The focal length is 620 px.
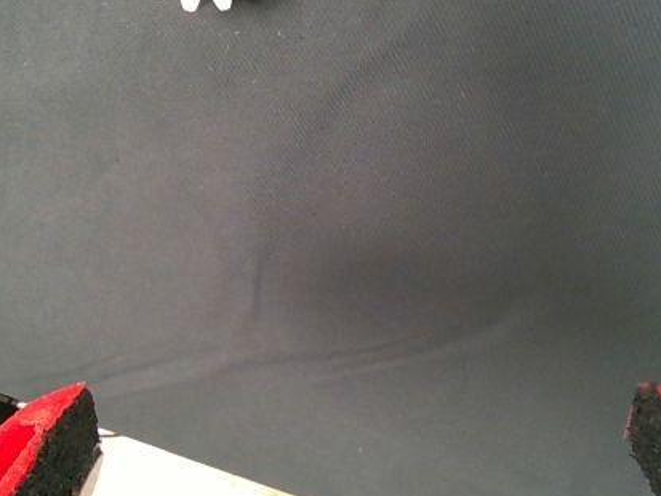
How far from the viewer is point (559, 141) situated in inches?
6.95

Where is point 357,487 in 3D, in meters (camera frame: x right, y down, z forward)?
(0.011, 0.098, 0.251)

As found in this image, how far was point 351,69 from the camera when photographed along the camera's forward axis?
17.2 cm

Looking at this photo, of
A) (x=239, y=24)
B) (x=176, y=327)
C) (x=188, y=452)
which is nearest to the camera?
(x=239, y=24)

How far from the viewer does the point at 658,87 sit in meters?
0.167

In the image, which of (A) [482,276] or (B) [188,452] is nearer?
(A) [482,276]

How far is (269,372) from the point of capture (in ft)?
0.741

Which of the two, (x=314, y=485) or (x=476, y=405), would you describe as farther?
(x=314, y=485)

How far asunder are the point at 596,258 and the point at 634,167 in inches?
1.20

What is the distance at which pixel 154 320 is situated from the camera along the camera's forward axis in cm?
21.8

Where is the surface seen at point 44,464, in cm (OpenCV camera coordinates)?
(-3.8, 2.9, 7.9)

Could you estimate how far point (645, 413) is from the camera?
0.316 ft

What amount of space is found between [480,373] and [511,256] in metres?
0.048

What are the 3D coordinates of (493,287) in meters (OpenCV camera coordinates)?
(0.053, 0.013, 0.201)

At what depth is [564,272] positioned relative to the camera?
0.196 m

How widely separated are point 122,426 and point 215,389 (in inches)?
1.80

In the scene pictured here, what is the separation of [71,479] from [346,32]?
0.128 m

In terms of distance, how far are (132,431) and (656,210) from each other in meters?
0.205

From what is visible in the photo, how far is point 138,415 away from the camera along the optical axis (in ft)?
0.790

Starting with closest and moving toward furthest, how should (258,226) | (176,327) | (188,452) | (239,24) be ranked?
(239,24), (258,226), (176,327), (188,452)

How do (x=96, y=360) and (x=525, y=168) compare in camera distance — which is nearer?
(x=525, y=168)

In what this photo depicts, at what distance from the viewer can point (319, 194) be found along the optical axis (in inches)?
7.50

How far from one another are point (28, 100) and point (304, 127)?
8.4 centimetres
